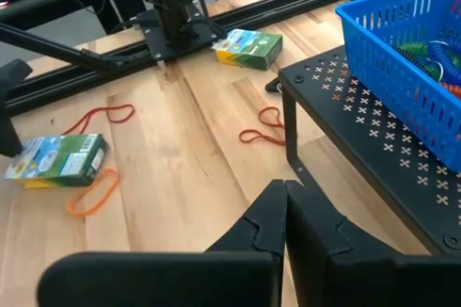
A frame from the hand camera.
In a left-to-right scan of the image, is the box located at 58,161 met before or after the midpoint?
before
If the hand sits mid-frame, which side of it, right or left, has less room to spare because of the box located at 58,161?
left
